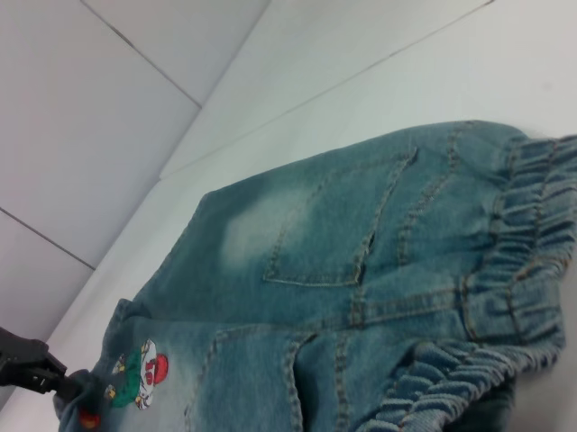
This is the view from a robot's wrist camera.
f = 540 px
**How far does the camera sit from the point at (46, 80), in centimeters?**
about 94.6 centimeters

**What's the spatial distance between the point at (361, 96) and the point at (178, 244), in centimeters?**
about 30.0 centimeters

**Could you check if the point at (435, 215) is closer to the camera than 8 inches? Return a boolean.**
false

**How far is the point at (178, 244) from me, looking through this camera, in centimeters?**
about 69.6 centimeters

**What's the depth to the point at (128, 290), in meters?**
about 0.743 meters

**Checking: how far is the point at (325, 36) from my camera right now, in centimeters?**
about 79.0 centimeters

